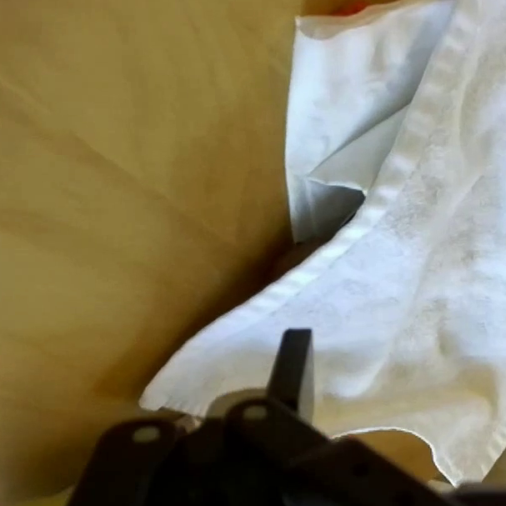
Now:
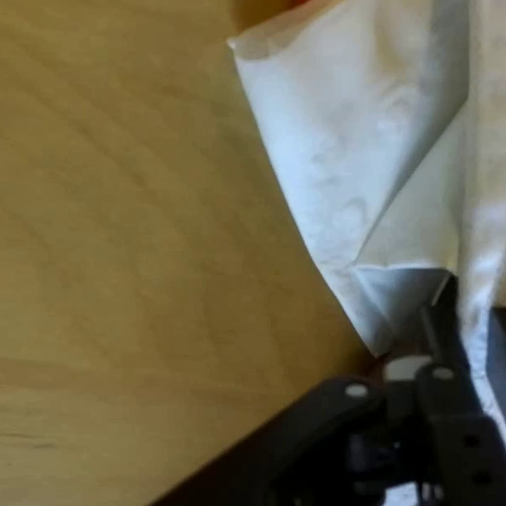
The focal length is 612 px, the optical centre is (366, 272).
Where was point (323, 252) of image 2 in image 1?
[293, 160]
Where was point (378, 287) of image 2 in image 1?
[315, 195]
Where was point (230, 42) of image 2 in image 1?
[297, 19]
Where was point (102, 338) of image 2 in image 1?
[146, 157]
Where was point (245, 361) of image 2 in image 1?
[218, 209]
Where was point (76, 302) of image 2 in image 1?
[143, 129]
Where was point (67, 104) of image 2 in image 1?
[193, 15]
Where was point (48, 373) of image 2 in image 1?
[107, 165]
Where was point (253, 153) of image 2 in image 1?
[279, 84]
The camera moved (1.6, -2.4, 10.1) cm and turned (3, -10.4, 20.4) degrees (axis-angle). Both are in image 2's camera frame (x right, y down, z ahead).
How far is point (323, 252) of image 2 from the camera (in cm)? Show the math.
Same point in image 1: (293, 160)
Lens distortion: small
Corrected for the turn = (293, 160) rotated by (-3, 10.4, -20.4) degrees = (374, 206)
Shift in x = 374 − 323 = 51 px
Pixels from centre = 374 − 366 = 8 px
Depth = (focal length × move right − pixels from centre × move ahead) / shift = (612 × 1.6 − 8 × 10.1) / 51 = (979.2 − 80.8) / 51 = 898.4 / 51 = 17.6 cm
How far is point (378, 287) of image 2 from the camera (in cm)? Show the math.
Same point in image 1: (315, 195)
Lens distortion: small
Corrected for the turn = (315, 195) rotated by (-3, 10.4, -20.4) degrees = (406, 230)
Shift in y = 230 − 287 = -57 px
Pixels from centre = 230 − 272 = -42 px
Depth = (focal length × move down − pixels from centre × move ahead) / shift = (612 × (-2.4) − (-42) × 10.1) / (-57) = (-1468.8 − (-424.2)) / (-57) = -1044.6 / (-57) = 18.3 cm
